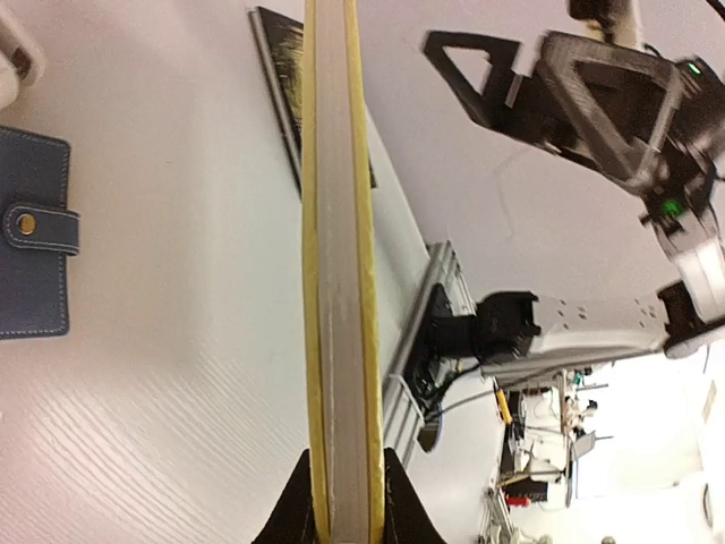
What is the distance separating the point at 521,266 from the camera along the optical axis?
632mm

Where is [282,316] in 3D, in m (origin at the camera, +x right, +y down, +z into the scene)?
(-0.058, 0.042, 0.311)

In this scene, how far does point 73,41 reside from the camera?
174 millimetres

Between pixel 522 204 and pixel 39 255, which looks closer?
pixel 39 255

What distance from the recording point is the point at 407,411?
1.463ft

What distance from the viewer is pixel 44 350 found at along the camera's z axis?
14.9 centimetres

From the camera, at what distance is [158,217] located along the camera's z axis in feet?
0.739

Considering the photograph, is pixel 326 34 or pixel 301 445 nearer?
pixel 326 34

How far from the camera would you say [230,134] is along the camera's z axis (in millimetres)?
292

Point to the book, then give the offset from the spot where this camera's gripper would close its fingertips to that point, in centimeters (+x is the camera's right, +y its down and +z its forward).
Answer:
(341, 227), offset (-0.2, -5.8, -2.8)

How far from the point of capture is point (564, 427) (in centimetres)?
245.4

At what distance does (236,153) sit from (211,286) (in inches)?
4.44

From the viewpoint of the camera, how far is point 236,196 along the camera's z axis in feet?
0.946

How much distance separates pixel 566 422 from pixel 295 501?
10.266 feet

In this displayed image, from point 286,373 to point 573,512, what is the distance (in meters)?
4.669

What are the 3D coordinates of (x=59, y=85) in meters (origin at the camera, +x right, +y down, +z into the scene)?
(-0.176, -0.108, 0.168)

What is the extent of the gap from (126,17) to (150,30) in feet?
0.075
